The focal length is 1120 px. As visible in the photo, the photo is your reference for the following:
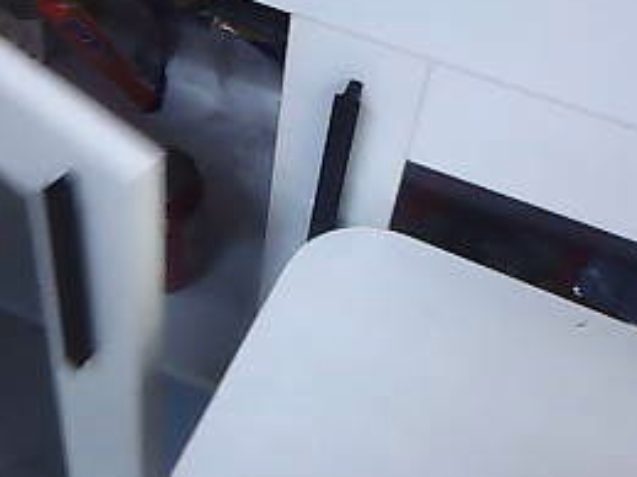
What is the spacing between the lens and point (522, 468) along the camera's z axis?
52.5 centimetres

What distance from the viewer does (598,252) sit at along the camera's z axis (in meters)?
0.559

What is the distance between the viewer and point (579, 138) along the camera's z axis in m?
0.501

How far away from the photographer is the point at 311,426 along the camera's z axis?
1.721 feet

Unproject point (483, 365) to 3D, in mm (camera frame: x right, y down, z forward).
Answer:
(79, 60, 554)

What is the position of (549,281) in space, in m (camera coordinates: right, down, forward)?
(0.118, 0.021, 0.591)

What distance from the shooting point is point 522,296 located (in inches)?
22.91

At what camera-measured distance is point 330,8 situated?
494mm

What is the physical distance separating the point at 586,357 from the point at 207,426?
18.8 cm

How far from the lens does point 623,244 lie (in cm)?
54.9

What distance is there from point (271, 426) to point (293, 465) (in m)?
0.021

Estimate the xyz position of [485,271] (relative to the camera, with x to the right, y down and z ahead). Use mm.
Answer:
(86, 16, 588)

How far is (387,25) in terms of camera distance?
489mm

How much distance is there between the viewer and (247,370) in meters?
0.538
